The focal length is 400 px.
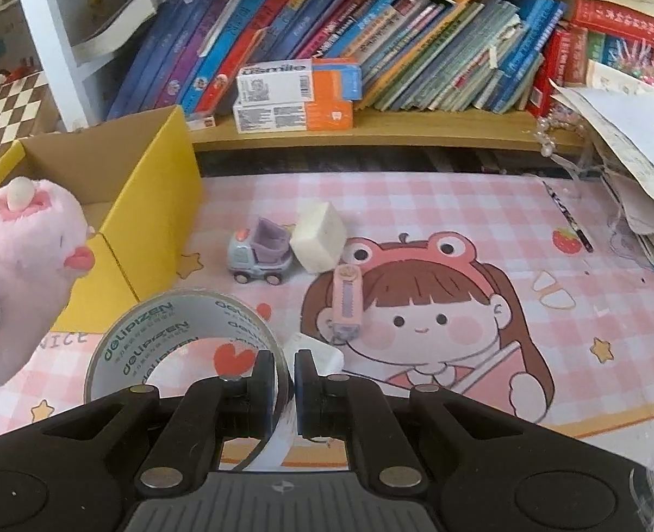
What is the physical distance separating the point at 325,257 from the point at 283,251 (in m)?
0.037

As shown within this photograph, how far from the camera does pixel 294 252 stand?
35.0cm

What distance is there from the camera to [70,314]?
30.1 cm

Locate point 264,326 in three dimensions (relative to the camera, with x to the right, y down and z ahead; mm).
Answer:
(-21, 21, 136)

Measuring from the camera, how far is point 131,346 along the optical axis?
0.146m

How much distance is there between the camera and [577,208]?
42.8cm

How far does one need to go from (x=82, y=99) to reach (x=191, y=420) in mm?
496

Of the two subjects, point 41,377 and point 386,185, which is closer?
point 41,377

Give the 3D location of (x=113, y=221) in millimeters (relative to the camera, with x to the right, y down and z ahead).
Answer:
(-147, -31, 254)

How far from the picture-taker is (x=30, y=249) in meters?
0.134

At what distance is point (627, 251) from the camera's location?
375 mm

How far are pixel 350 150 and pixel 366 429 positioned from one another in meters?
0.504

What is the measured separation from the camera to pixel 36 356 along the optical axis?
303 mm

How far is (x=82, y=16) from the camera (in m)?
0.422

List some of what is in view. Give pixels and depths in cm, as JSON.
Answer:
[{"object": "checkerboard", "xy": [6, 118], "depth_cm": 42.3}, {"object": "pink checked desk mat", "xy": [456, 205], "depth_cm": 43.3}]

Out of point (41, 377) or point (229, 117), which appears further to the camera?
point (229, 117)

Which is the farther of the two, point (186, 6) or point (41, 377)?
point (186, 6)

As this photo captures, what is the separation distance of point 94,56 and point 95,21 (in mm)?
127
